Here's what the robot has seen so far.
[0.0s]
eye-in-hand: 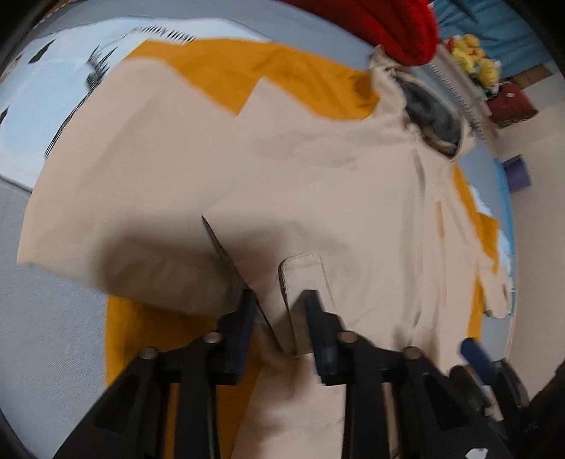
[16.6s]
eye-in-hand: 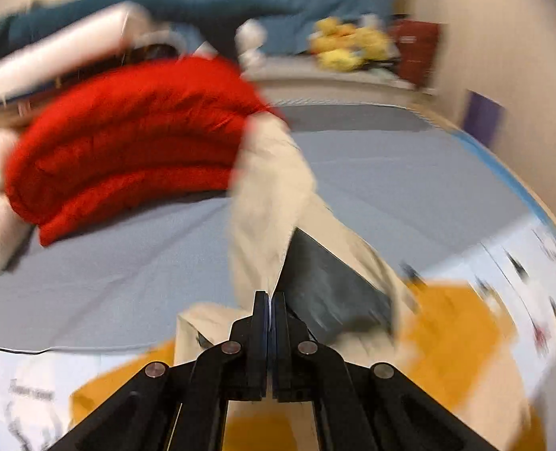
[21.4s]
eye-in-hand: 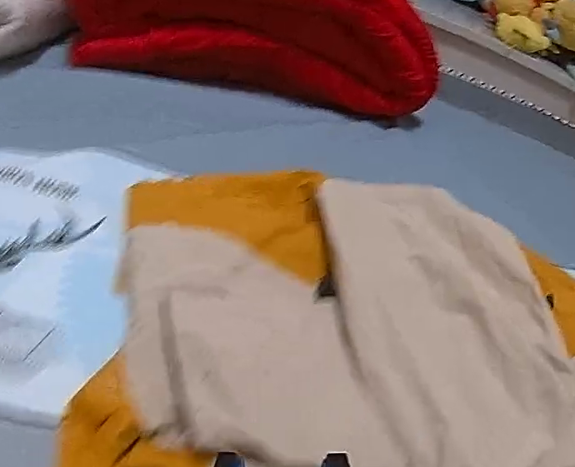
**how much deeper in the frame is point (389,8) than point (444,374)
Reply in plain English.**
About 30.6 centimeters further away.

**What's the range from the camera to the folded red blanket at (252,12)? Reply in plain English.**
About 69.8 centimeters.

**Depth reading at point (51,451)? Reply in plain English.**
Maybe 27.4 centimeters.

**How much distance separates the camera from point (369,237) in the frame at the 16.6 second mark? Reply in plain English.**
It's 39.2 centimeters away.

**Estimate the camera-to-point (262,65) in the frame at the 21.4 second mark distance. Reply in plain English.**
Roughly 75.6 centimeters from the viewpoint.

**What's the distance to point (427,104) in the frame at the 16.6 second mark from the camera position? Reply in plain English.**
99.9 centimeters from the camera.

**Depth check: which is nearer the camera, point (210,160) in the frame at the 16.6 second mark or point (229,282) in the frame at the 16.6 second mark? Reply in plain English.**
Point (229,282) in the frame at the 16.6 second mark.

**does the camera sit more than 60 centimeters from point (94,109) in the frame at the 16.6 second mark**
No.

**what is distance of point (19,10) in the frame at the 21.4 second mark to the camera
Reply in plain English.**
Looks like 60.6 centimeters.

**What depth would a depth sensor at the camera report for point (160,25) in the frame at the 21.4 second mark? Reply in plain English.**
Approximately 70.2 centimeters.

